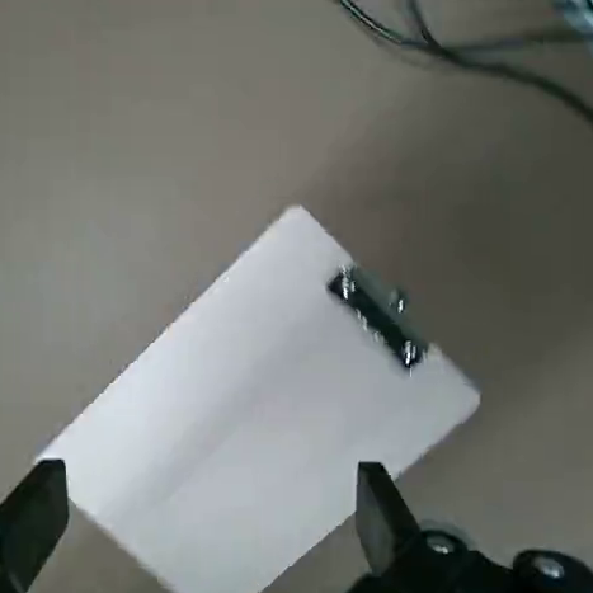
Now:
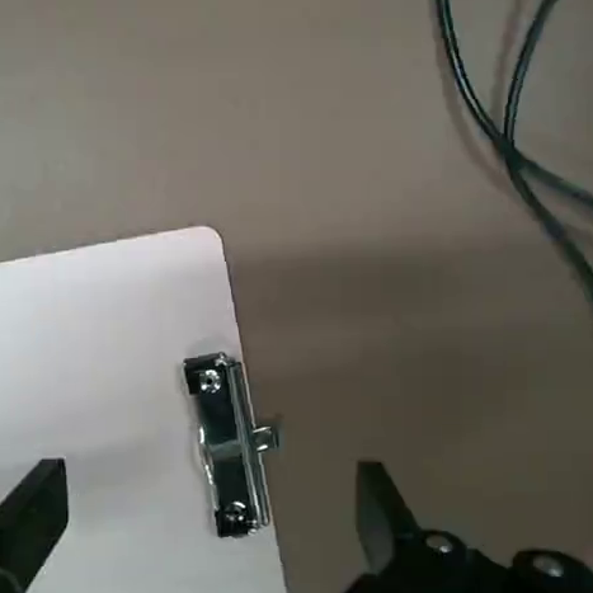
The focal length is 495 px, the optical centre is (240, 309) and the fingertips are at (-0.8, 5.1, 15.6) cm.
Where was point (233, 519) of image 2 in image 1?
[409, 360]
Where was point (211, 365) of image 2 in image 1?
[341, 276]
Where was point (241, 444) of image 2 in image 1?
[389, 315]
